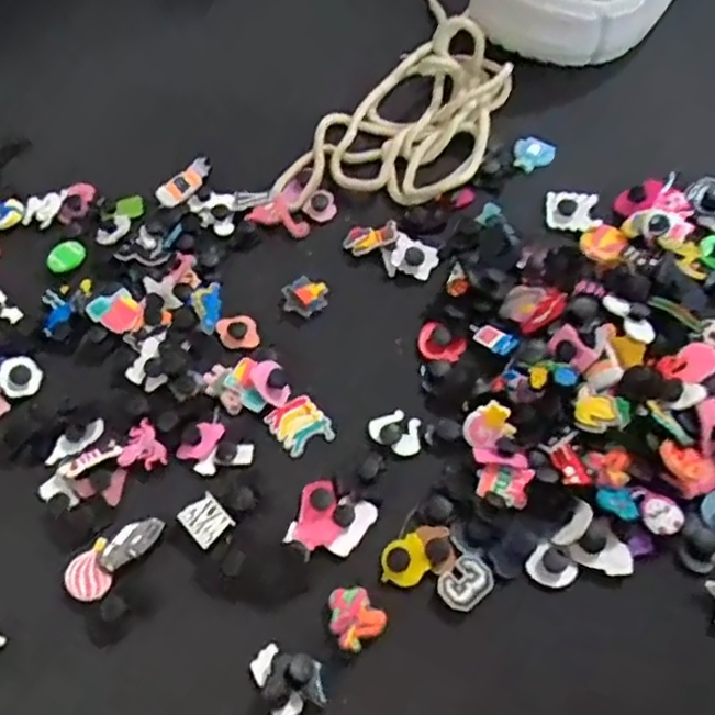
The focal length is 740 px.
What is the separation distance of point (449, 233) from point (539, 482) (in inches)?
6.53

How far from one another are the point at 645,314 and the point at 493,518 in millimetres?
139

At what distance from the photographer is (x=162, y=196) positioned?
49.0 cm

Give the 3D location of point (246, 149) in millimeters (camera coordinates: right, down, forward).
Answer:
(-118, -221, 781)

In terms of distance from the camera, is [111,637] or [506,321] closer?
[111,637]

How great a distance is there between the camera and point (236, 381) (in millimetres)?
408

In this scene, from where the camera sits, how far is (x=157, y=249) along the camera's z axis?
1.502ft

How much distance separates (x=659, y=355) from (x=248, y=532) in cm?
23.3

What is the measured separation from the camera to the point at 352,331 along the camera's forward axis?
434 mm

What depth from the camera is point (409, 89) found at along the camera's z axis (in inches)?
20.31

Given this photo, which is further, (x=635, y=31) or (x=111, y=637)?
(x=635, y=31)

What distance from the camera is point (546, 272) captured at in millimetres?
435

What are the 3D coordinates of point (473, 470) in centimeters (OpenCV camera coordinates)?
(5.9, 5.7, 38.2)

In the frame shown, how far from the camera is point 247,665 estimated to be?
34.8cm

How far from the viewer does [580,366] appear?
0.401 meters

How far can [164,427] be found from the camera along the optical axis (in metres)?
0.401

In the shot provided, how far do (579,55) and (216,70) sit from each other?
15.30 inches

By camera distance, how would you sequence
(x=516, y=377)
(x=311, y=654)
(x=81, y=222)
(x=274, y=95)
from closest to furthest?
(x=311, y=654)
(x=516, y=377)
(x=81, y=222)
(x=274, y=95)

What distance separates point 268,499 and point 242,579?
0.042 m

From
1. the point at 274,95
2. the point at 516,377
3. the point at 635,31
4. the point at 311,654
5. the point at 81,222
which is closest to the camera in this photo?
the point at 311,654

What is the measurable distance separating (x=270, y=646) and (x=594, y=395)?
203 millimetres

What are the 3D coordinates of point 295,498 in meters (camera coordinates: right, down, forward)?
(-0.032, 0.073, 0.385)

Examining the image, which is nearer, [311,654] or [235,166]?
[311,654]
